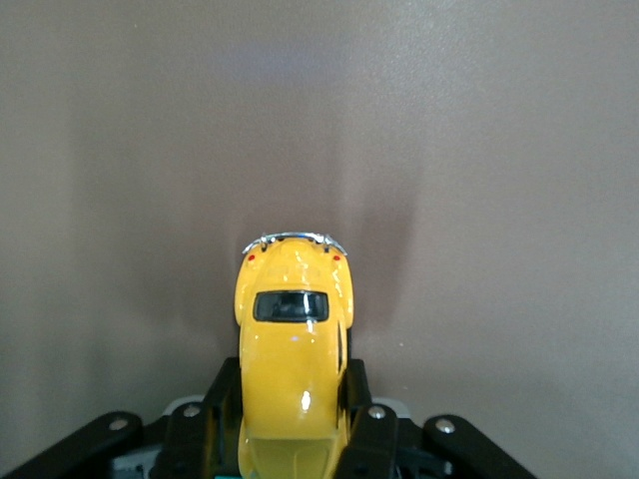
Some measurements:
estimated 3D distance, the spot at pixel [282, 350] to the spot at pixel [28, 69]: 15 cm
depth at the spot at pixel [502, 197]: 16 cm
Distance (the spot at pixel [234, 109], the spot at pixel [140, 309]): 9 cm
